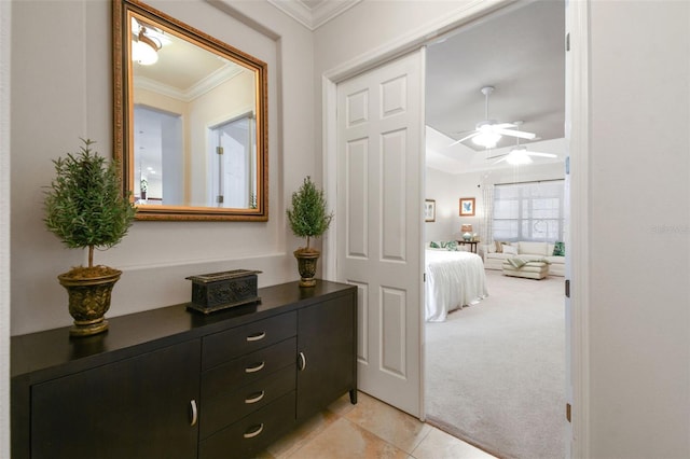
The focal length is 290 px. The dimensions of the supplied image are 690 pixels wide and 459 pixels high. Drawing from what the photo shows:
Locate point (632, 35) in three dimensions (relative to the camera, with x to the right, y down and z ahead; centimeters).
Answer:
(113, -77, 115)

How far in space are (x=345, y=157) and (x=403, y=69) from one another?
0.73 meters

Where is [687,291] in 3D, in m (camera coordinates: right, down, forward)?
(1.24, 0.22, 1.06)

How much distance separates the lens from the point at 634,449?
114 centimetres

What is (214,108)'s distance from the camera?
1891 millimetres

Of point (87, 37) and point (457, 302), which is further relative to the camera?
point (457, 302)

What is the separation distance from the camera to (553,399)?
2154 millimetres

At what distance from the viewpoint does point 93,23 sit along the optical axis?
56.0 inches

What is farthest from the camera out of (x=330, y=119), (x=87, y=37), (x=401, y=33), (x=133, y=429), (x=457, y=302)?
(x=457, y=302)

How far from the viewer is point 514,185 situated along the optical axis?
7.99 meters

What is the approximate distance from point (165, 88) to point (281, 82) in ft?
2.72

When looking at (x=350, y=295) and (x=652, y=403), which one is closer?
(x=652, y=403)

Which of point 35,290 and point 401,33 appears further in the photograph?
point 401,33

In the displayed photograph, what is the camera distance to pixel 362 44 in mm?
2123

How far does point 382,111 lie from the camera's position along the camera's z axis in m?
2.09

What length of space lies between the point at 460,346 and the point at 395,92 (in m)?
2.59

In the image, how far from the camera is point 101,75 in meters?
1.45

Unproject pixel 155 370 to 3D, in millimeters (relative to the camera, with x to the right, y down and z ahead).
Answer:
(-724, 538, 1118)

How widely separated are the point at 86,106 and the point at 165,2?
780mm

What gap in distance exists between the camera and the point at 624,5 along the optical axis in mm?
1166

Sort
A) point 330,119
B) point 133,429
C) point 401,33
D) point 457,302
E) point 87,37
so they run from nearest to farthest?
point 133,429
point 87,37
point 401,33
point 330,119
point 457,302

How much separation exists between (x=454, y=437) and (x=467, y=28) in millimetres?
2422

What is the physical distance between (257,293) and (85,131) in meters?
1.14
